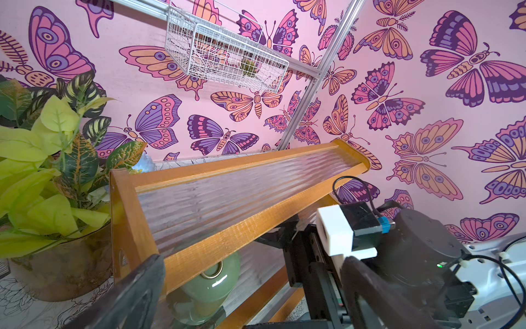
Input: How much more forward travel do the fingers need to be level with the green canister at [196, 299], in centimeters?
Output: 4.5
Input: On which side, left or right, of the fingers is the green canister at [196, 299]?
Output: left
